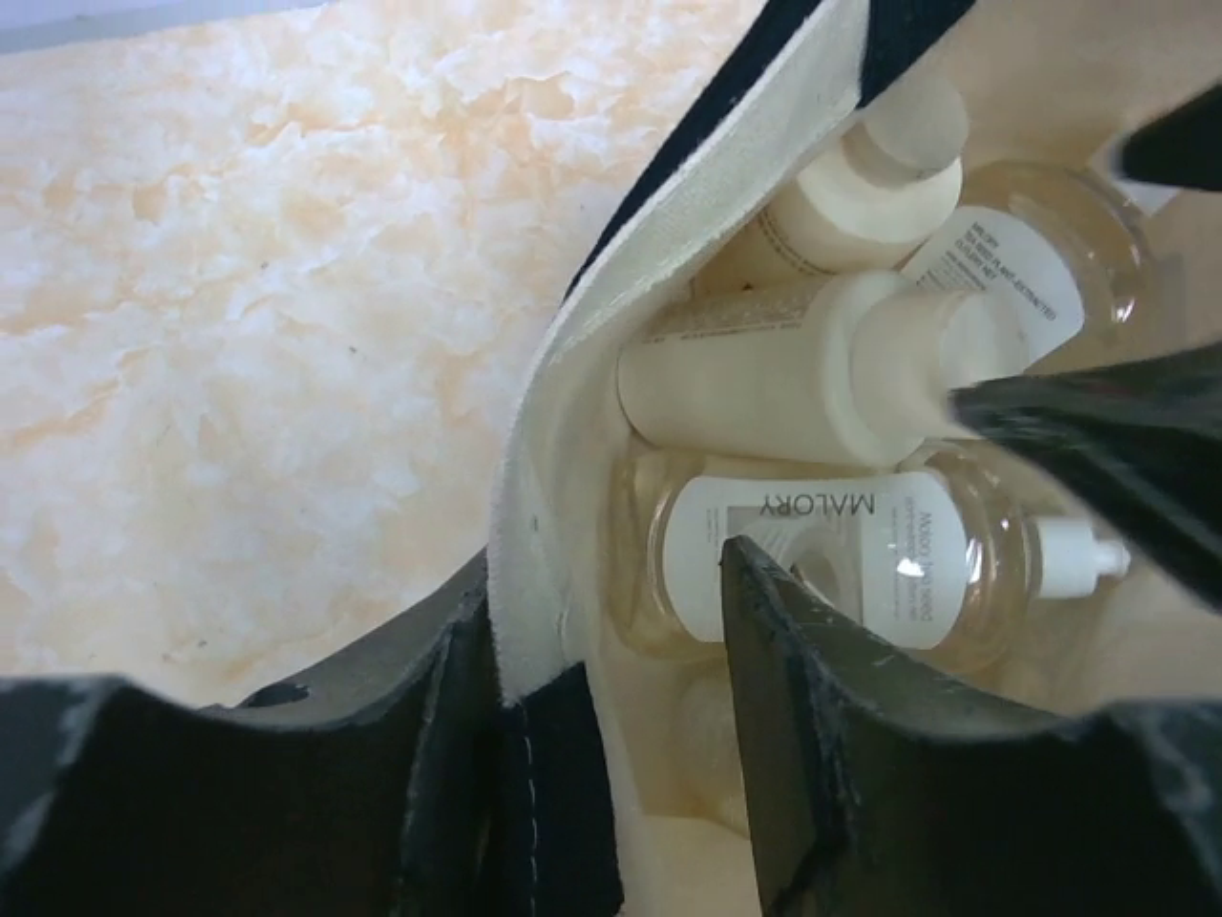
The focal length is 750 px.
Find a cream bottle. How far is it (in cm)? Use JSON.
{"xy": [829, 371], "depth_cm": 24.2}
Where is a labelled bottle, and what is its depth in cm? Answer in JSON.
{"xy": [923, 553], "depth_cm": 26.6}
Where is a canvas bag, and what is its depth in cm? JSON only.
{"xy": [579, 845], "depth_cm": 10.3}
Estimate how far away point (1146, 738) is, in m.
0.04
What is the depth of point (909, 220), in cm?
26.2
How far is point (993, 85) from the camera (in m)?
0.26
